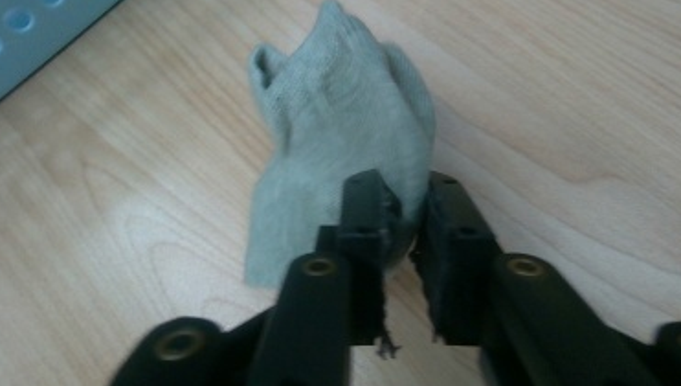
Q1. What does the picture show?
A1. A black robotic gripper is at a grey-green sock on a light wood-grain surface, with part of a blue object with holes in the corner.

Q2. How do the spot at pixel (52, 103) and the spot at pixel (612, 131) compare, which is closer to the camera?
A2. The spot at pixel (612, 131)

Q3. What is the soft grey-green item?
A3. A sock

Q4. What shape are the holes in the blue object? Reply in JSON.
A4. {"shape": "round"}

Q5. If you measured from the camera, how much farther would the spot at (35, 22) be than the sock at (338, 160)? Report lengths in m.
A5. 0.047 metres

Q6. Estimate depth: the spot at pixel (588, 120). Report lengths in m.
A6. 0.143 metres

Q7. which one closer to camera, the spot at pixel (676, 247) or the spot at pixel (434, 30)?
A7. The spot at pixel (676, 247)

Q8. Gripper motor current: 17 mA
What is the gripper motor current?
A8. The gripper motor current is 17 mA.

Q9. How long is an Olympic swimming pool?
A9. An Olympic swimming pool is 50 metres long.

